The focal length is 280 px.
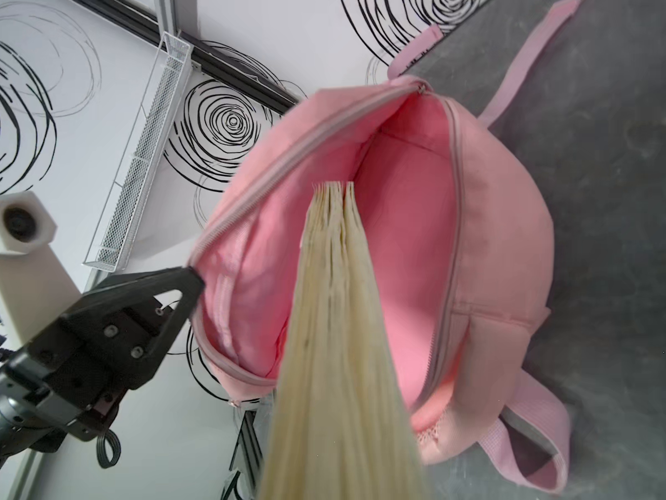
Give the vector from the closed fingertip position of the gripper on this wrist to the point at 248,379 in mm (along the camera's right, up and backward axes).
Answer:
(-64, -44, -121)

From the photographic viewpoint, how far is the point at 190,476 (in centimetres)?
65.9

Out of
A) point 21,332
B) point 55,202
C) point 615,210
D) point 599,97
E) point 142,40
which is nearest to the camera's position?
point 21,332

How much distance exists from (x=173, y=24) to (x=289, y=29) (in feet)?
0.761

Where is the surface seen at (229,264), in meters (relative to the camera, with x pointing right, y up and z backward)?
(-0.071, -0.009, -0.192)

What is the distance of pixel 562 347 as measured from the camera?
0.188m

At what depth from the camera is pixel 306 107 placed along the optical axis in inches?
7.24

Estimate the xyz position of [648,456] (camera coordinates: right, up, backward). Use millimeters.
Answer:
(162, -99, -144)

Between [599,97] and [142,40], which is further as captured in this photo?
[142,40]

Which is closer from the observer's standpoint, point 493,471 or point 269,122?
point 493,471

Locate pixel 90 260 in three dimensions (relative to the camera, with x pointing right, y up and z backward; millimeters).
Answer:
(-498, -19, -574)

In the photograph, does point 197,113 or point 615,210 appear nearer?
point 615,210

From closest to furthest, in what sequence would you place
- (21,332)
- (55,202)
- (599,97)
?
(21,332), (599,97), (55,202)

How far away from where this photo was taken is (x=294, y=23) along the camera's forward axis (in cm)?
52.4

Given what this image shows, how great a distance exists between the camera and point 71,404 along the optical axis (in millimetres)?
165

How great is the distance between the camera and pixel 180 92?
576mm

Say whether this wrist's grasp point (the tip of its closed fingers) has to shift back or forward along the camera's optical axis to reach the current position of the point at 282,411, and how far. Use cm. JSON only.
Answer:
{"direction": "back", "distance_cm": 3.3}

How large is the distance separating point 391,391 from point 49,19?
0.879 metres

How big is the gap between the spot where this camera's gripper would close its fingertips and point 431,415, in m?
0.084

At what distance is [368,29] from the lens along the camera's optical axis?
484 millimetres

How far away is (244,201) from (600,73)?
0.948 feet

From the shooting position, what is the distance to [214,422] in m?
0.683

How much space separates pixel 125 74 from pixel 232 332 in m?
0.686

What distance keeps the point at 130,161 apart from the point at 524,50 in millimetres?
716

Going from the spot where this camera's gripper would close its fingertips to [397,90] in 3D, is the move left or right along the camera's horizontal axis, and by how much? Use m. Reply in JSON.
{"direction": "right", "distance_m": 0.045}

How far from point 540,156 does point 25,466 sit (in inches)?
36.32

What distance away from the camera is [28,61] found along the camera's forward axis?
1.762 ft
